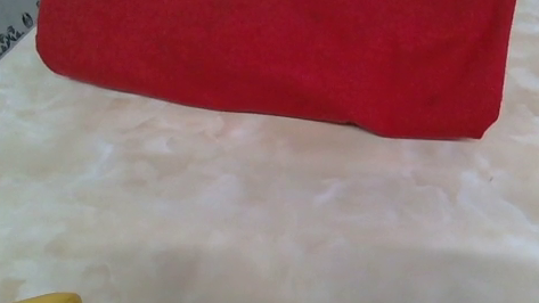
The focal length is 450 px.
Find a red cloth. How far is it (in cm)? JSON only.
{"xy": [357, 21], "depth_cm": 20.9}
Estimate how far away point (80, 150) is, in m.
0.229
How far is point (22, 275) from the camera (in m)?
0.180
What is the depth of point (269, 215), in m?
0.194
